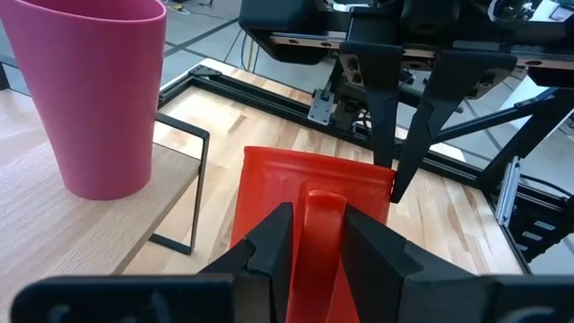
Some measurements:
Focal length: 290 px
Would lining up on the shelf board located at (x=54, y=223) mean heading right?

no

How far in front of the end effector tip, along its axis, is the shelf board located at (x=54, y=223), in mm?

64

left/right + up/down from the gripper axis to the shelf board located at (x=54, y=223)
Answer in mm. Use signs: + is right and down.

[-163, 44]

